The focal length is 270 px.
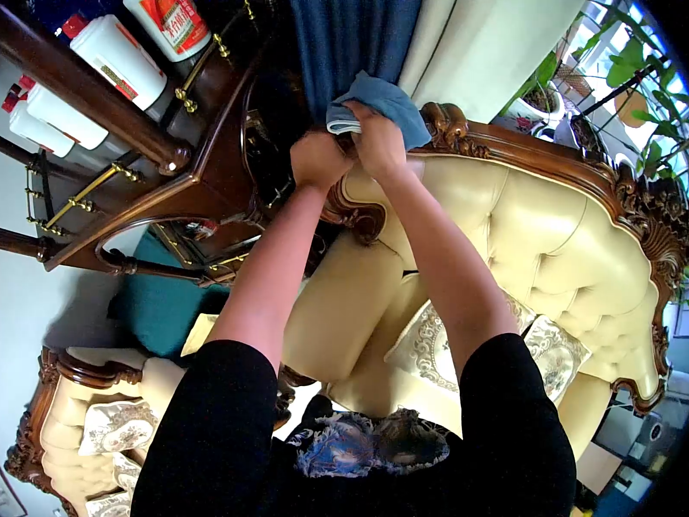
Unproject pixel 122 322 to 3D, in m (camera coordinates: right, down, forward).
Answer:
(-0.926, 0.278, 0.798)

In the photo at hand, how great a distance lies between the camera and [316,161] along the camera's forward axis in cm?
41.0

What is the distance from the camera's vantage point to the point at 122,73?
6.49 inches

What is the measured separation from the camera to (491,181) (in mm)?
569

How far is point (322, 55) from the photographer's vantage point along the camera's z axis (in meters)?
0.356

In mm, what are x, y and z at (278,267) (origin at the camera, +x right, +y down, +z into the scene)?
(-78, 11, 306)

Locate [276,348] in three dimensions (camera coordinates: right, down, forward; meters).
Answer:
(-0.075, 0.103, 0.284)

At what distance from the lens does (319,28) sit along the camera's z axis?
0.989 feet

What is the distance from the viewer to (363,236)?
0.743m

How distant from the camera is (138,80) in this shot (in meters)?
0.189

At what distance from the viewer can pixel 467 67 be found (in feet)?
1.136

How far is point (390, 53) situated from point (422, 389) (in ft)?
2.943

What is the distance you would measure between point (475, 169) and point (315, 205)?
42.2 centimetres

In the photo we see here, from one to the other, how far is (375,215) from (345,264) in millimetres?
170

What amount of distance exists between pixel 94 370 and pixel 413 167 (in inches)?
45.27

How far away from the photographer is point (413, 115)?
408 millimetres

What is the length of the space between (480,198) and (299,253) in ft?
1.611
